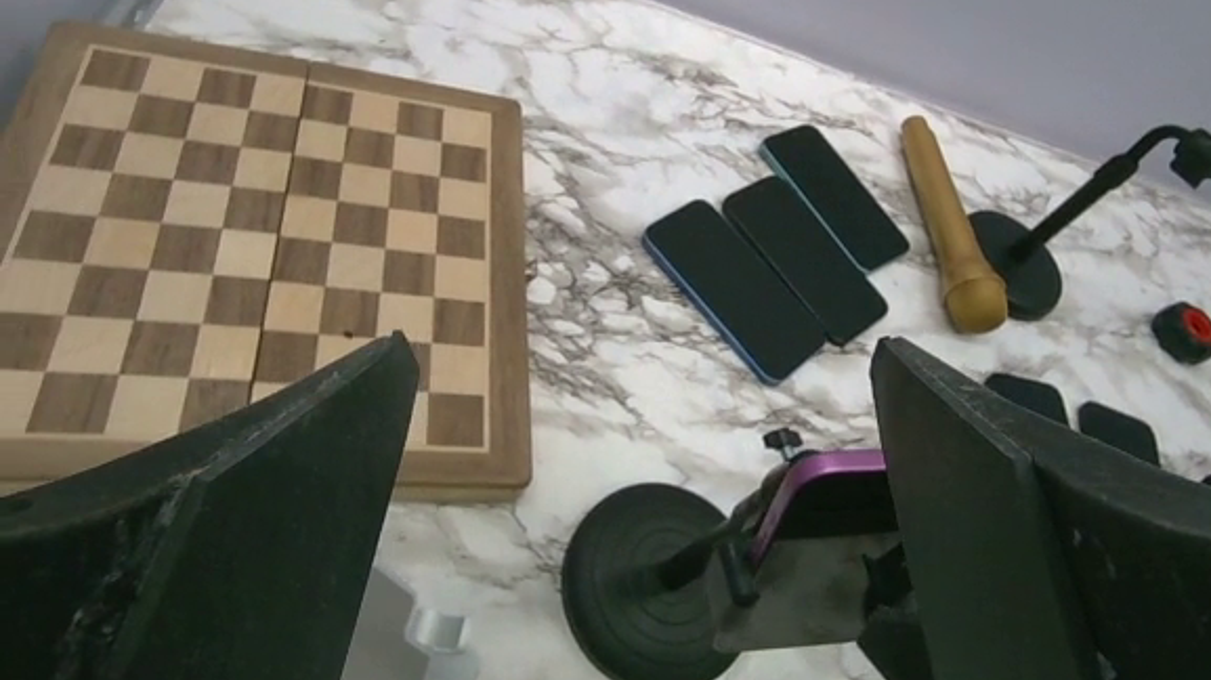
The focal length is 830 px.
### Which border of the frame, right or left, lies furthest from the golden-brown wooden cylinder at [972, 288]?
left

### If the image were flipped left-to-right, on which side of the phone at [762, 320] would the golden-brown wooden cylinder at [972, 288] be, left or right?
left

